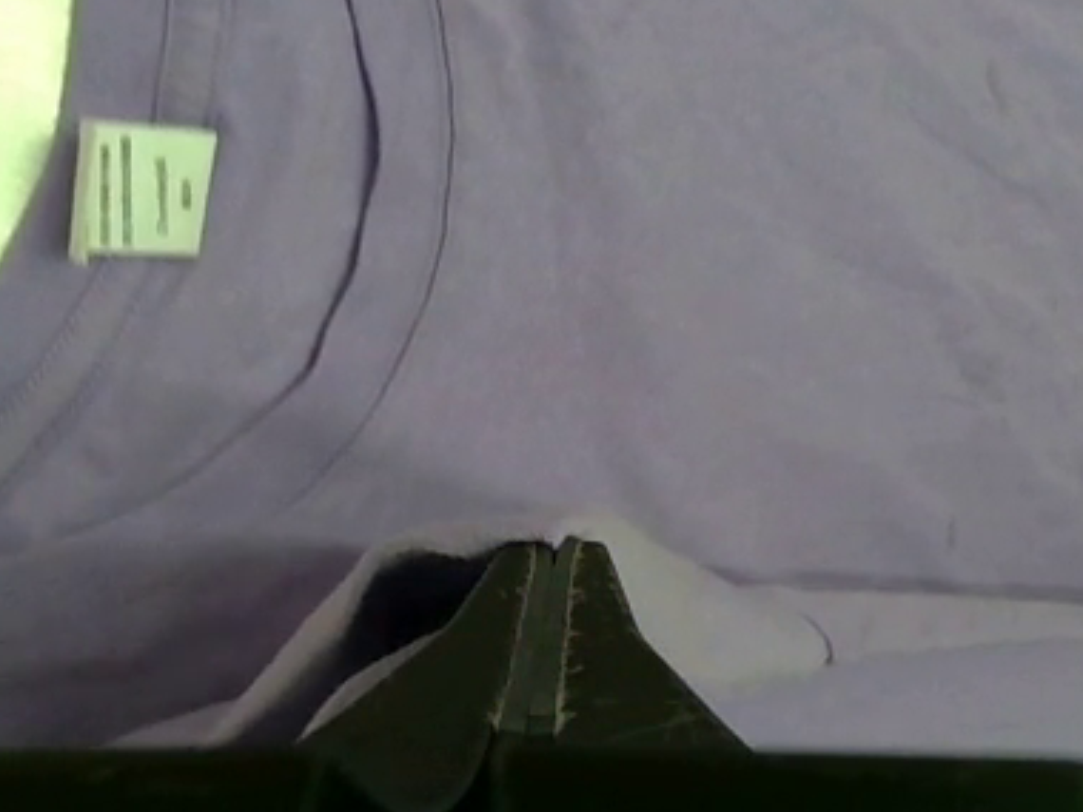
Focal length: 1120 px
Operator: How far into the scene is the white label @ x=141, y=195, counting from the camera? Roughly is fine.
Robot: About 22 cm from the camera.
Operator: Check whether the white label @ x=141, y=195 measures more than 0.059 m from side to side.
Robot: no
